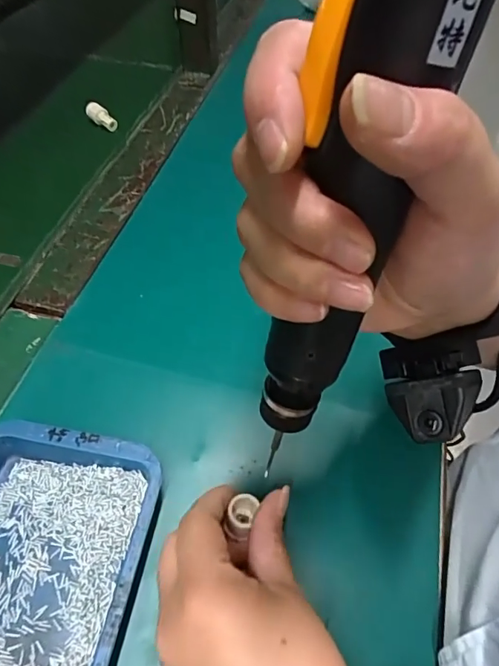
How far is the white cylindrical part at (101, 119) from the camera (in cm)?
55.7
